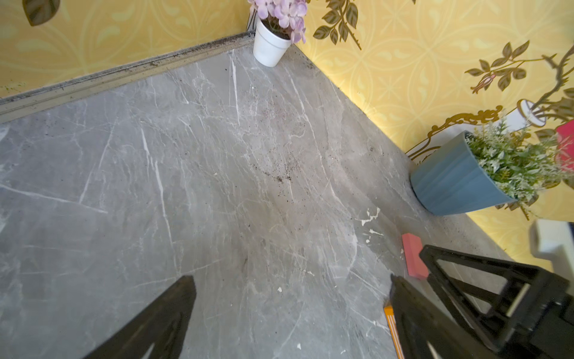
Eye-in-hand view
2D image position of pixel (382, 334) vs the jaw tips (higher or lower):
lower
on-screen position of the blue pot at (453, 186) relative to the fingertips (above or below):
above
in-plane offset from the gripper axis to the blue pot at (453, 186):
right: 29 centimeters / down: 9 centimeters
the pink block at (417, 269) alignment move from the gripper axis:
right: 20 centimeters / down: 17 centimeters
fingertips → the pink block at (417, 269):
30 centimeters
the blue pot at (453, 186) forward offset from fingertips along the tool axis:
25 centimeters
